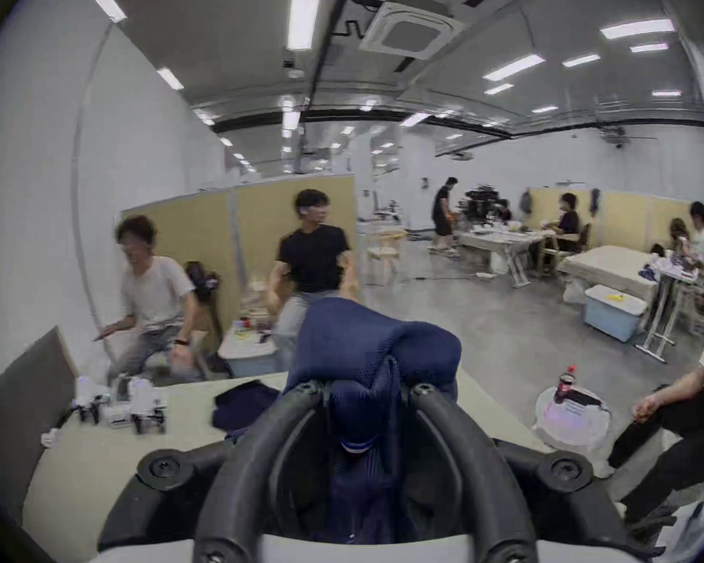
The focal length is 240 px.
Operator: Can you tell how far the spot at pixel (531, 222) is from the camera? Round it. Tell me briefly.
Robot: 4.5 metres, roughly.
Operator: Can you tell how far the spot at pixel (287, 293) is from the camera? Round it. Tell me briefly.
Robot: 1.8 metres, roughly.
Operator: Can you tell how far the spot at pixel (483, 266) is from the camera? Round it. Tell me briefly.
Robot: 3.8 metres, roughly.
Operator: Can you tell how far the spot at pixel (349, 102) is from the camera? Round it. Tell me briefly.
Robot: 5.5 metres, roughly.
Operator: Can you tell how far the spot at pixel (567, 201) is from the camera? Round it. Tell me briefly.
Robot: 2.4 metres, roughly.
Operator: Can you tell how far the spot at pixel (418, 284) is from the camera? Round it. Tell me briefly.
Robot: 3.3 metres, roughly.
